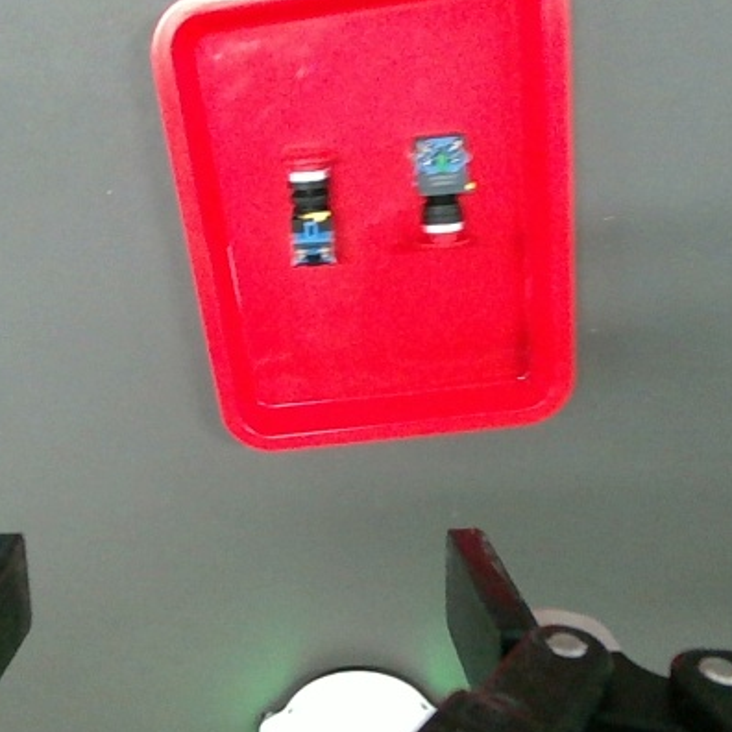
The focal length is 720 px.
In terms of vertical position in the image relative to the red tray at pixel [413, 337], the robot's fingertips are further down.
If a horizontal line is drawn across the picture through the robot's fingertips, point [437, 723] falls below it.
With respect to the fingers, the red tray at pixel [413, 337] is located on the right.
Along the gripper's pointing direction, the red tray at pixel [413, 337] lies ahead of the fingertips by 39cm.
